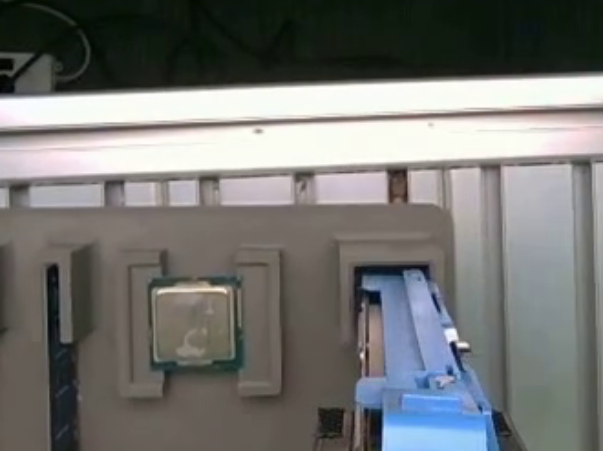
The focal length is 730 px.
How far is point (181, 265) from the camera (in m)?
0.296
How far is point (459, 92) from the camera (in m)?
0.309
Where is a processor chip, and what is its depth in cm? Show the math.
Pixel: (192, 311)
Opposite edges: (150, 323), (238, 323)
Apparent size = 238 − 150 = 88 px
Physical size ≈ 3.5 cm
Distance from the camera = focal length × physical size ÷ apparent size = 730 × 3.5 ÷ 88 = 29.0 cm
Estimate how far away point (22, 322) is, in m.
0.295
